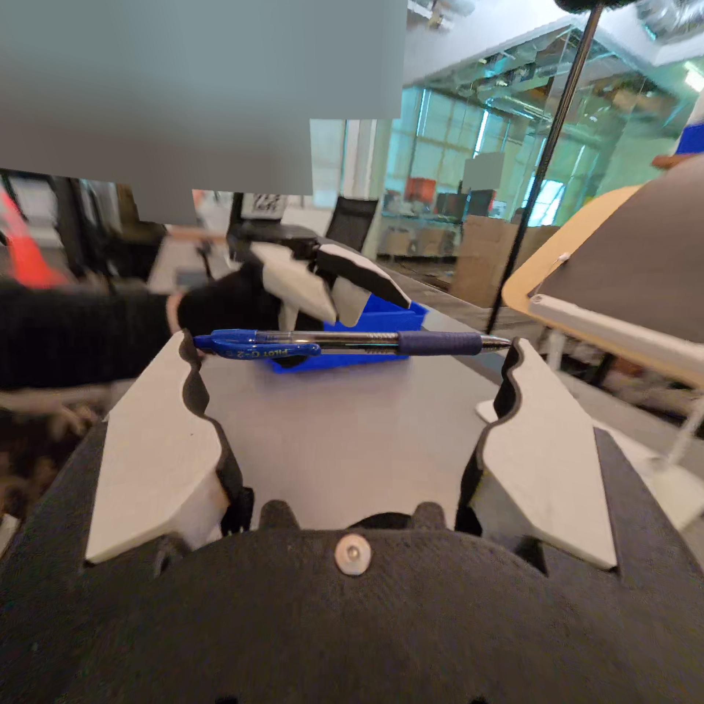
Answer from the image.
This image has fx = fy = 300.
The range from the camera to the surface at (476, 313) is 128 inches.
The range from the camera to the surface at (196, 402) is 4 inches.
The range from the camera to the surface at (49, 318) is 12 inches.
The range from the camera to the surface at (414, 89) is 189 inches.
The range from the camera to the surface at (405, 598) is 2 inches.
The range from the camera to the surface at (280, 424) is 15 inches.
